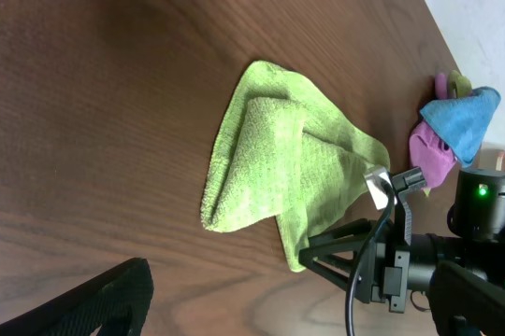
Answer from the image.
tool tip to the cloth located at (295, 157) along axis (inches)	8.4
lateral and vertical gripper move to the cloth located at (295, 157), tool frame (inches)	right 0.3, then down 2.1
